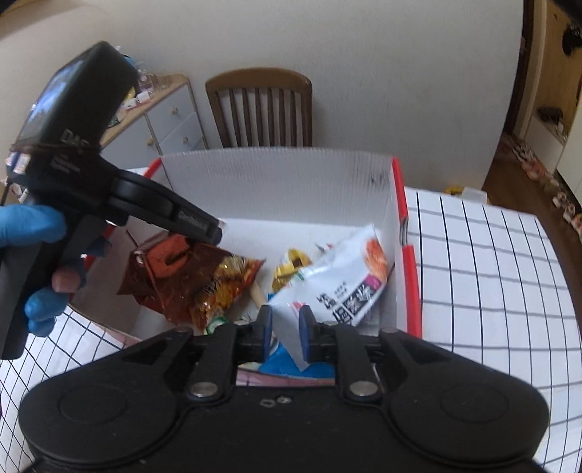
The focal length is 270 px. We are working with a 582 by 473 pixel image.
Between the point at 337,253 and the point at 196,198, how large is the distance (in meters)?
0.215

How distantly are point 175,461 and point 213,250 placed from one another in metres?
0.194

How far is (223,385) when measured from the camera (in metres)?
0.058

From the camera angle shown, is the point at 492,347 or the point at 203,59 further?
the point at 203,59

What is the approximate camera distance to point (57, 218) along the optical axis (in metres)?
0.107

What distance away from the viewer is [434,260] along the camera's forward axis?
0.290 m

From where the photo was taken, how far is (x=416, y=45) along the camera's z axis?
2.078 ft

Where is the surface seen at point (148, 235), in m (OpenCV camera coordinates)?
(-0.162, -0.014, 0.295)

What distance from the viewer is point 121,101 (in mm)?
120

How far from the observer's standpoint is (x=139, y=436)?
1.45 inches

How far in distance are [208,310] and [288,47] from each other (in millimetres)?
923

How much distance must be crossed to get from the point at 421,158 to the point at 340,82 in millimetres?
454

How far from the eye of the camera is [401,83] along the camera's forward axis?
763 mm

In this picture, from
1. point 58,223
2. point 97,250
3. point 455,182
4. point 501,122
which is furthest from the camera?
point 455,182

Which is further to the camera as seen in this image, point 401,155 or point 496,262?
point 401,155

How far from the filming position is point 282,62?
810 mm

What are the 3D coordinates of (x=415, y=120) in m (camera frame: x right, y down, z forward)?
(0.493, -0.482, 0.859)

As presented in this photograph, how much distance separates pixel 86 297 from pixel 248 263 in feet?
0.556

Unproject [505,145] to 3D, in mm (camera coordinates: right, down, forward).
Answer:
(2007, -929, 1725)

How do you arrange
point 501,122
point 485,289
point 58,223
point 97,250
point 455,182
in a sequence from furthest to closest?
point 455,182, point 501,122, point 485,289, point 97,250, point 58,223

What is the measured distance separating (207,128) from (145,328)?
104.2 centimetres

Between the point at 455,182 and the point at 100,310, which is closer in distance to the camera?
the point at 100,310

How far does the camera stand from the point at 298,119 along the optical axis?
90.6 cm
